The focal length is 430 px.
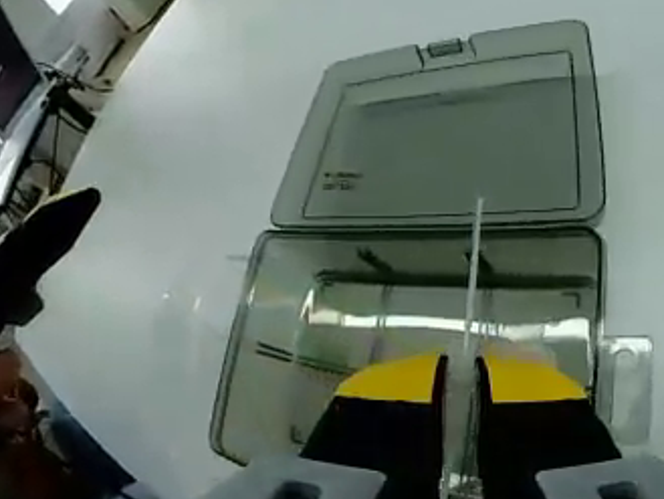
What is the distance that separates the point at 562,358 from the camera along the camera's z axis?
157 mm

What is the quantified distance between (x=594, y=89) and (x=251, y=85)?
32.3cm

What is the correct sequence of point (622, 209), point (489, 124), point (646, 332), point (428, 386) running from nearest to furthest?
point (428, 386) → point (646, 332) → point (622, 209) → point (489, 124)

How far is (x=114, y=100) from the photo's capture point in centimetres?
67.7

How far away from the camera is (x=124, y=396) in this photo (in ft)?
1.05

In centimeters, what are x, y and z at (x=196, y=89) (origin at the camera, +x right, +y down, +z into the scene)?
(-16.9, -17.6, 46.4)

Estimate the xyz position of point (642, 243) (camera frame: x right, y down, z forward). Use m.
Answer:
(0.134, 0.003, 0.152)

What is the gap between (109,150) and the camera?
0.56m

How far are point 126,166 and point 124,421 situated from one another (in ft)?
1.02

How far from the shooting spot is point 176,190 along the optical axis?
15.23 inches

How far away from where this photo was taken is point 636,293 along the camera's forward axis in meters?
0.15

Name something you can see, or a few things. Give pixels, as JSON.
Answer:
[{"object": "thin clear divider", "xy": [473, 267]}, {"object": "clear plastic box", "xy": [372, 326]}]

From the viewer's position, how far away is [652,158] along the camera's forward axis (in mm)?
160

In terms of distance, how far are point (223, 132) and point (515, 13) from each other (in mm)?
274

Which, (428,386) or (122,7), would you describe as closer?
(428,386)

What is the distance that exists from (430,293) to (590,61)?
0.449 feet

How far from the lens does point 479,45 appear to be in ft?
0.66

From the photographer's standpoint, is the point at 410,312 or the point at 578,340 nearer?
the point at 578,340
